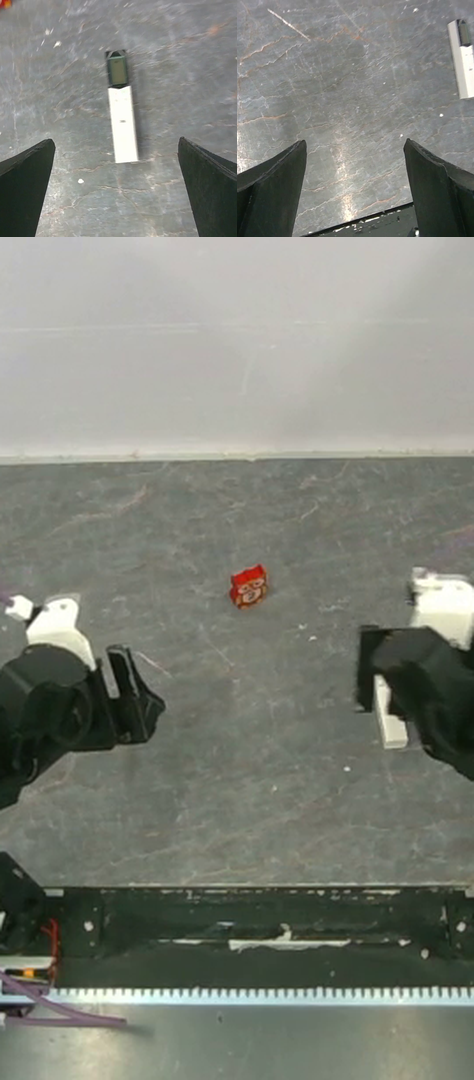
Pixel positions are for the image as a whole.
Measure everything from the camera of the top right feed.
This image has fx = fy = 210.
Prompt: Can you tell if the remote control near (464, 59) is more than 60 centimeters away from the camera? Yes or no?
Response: No.

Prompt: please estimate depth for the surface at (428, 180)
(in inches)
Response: Approx. 4.0 inches.

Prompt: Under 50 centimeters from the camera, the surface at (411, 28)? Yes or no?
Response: Yes.

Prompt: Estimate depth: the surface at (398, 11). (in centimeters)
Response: Approx. 37.9 centimeters.

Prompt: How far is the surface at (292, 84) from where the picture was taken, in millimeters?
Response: Approx. 313 millimeters.

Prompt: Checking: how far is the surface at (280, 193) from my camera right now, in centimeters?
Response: Approx. 9.8 centimeters.

